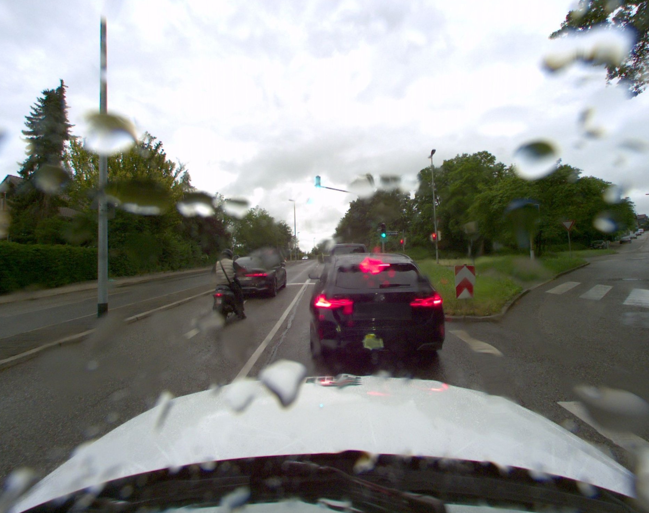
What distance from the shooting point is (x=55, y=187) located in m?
25.9

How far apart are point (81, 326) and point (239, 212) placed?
66.8 m

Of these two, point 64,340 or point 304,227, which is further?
point 304,227

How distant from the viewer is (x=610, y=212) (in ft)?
171

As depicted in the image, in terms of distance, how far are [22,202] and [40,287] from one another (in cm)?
1281

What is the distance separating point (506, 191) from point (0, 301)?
77.9 ft

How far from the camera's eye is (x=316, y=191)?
19300 millimetres

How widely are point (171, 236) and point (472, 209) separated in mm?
26097

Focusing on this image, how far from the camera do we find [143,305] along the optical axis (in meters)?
9.72

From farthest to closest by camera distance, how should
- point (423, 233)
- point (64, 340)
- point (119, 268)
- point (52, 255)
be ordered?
1. point (423, 233)
2. point (119, 268)
3. point (52, 255)
4. point (64, 340)

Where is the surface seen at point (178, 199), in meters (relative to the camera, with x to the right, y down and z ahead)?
(-12.52, -4.88, 28.98)

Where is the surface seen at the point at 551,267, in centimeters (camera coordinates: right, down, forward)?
(1055, 49, 1547)

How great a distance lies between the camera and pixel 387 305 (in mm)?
4276

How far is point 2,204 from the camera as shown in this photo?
2989 cm

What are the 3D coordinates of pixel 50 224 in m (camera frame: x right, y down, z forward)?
(-18.90, -2.19, 23.50)

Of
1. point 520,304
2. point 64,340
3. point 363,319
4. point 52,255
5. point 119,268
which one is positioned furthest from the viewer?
point 119,268

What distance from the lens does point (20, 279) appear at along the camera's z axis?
15.9m

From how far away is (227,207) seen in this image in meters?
71.9

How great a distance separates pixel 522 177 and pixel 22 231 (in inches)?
1319

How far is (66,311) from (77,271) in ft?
37.5

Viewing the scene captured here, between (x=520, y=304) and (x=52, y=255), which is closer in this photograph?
(x=520, y=304)

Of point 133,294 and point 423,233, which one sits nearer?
point 133,294

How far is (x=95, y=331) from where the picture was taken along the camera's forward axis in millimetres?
6705
